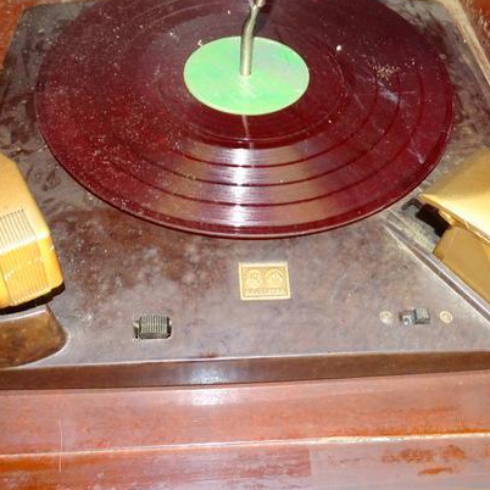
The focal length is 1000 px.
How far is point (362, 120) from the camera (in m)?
0.713
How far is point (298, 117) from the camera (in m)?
0.713
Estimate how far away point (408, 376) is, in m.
0.642
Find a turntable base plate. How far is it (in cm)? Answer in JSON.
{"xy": [211, 273], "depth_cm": 64.2}
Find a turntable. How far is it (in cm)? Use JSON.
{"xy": [239, 194], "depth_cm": 66.4}
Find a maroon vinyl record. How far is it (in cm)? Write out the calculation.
Position in the image: (226, 151)
Edges: (39, 96), (449, 115)
Size in the image = √((449 − 39)² + (115 − 96)²) = 410 px
Physical size ≈ 29.3 cm
Depth = focal length × physical size ÷ size in the image = 1000 × 29.3 ÷ 410 = 71.5 cm
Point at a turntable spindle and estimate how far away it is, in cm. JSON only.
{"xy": [254, 15], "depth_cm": 72.2}
